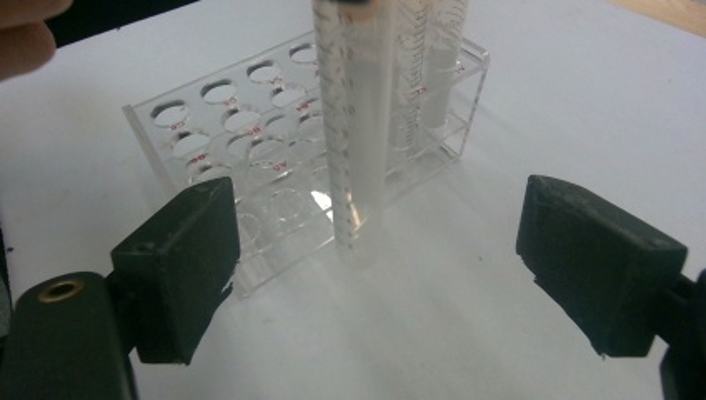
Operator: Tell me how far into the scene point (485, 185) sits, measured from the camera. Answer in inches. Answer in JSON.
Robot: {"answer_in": 8.5}
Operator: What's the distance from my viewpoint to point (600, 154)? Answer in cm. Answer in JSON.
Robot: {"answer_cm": 22.4}
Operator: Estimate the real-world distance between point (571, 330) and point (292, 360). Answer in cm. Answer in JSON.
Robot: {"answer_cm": 12.9}
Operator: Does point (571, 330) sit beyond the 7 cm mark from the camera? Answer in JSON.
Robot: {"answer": true}
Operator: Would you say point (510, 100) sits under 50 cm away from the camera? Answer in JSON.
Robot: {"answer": true}
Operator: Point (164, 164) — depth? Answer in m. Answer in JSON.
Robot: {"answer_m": 0.143}
